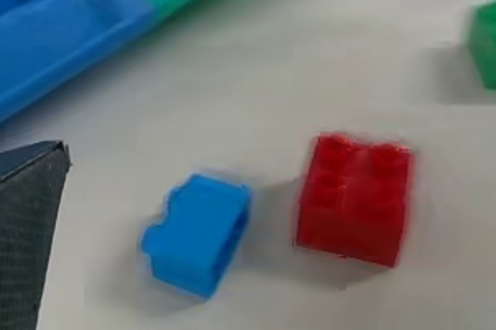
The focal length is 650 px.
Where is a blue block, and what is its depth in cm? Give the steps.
Position in the image: (201, 232)
Opposite edges: (168, 284), (221, 179)
Span in the image = sqrt((221 - 168)**2 + (284 - 179)**2) = 118 px
Real span ~ 3.5 cm
Distance from the camera = focal length * real span / span in the image = 650 * 3.5 / 118 = 19.3 cm
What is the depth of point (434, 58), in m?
0.267
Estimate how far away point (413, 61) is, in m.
0.266
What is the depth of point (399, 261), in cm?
19.5
